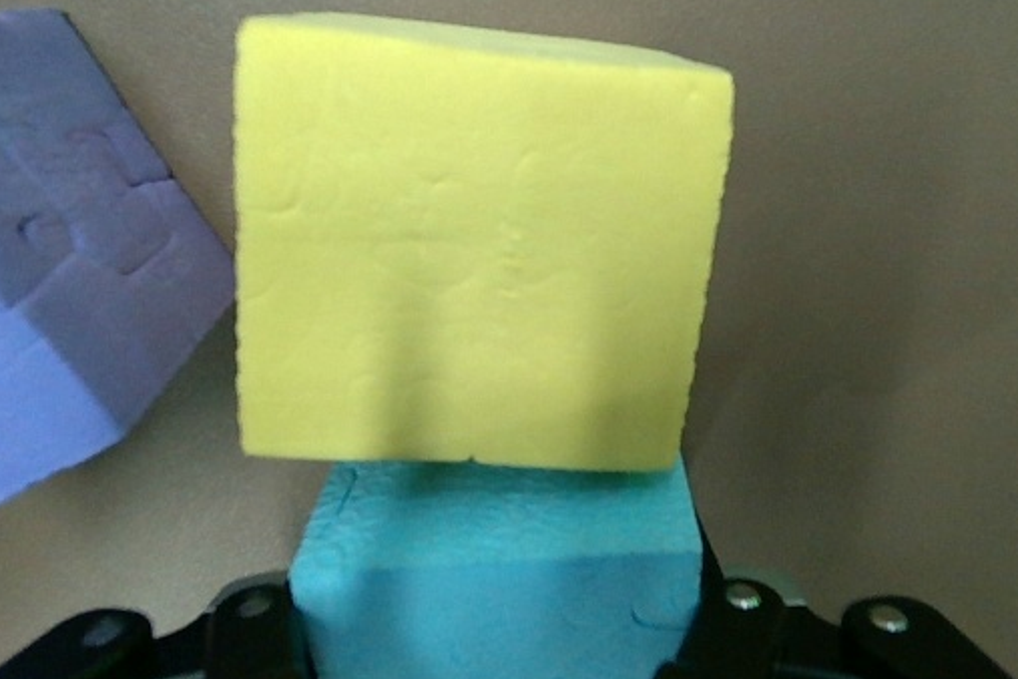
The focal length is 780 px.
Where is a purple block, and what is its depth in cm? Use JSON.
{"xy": [77, 276], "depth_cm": 11.0}
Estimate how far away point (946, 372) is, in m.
0.18
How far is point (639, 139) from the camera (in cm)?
10.0
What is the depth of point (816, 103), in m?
0.16
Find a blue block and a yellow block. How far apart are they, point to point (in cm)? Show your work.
Blue block: pixel (466, 587), depth ≈ 10.7 cm
Yellow block: pixel (478, 209), depth ≈ 10.0 cm
Offset across the image ≈ 5.2 cm
Depth offset = 10.7 − 10.0 = 0.7 cm
Straight-line distance = √(offset across the image² + depth offset²) = √(5.2² + 0.7²) = 5.2 cm
